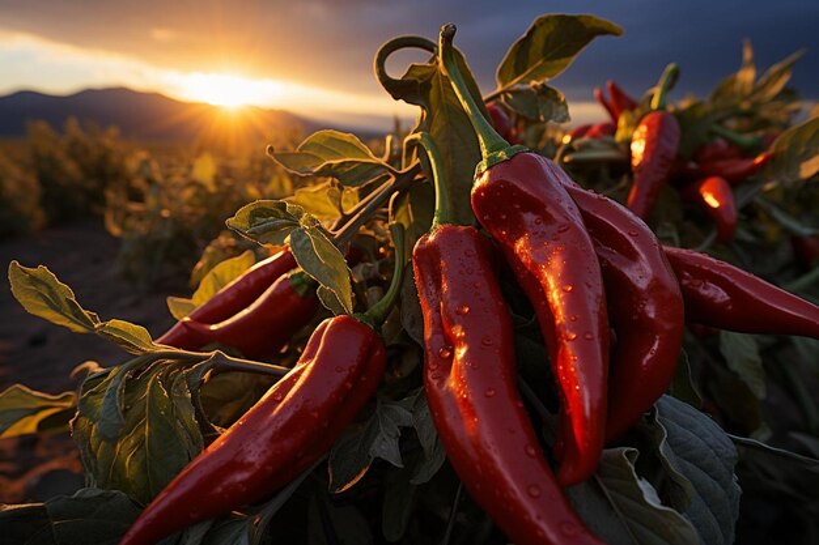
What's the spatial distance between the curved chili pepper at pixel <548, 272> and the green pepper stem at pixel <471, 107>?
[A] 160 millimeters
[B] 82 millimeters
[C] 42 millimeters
[B]

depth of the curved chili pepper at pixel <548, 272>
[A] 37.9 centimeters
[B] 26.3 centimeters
[B]

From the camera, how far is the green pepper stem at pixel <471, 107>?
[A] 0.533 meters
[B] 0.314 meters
[B]

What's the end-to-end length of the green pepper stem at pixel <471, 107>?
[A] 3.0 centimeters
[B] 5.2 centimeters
[B]

